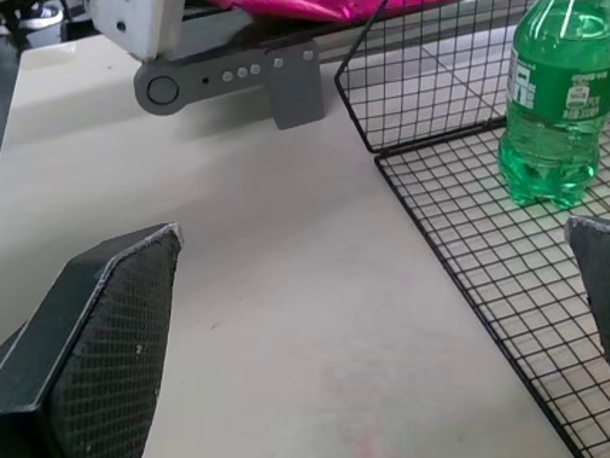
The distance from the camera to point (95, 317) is 6.9 cm.
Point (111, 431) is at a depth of 7.0 cm.
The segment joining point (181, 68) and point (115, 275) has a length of 33.8 cm.
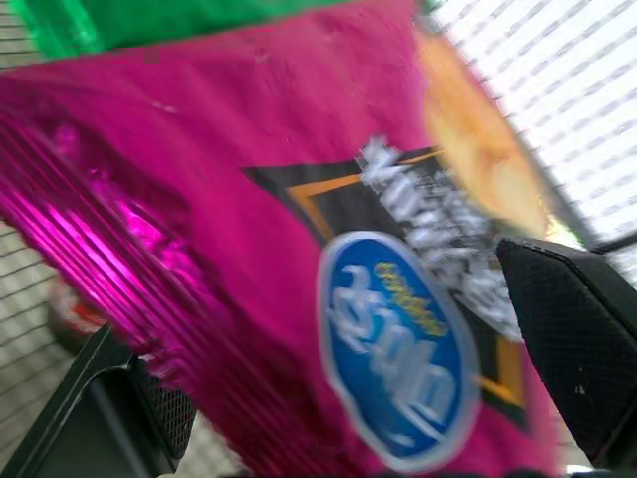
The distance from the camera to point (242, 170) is 8.0 cm.
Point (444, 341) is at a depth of 8.5 cm.
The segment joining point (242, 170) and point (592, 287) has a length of 6.9 cm.
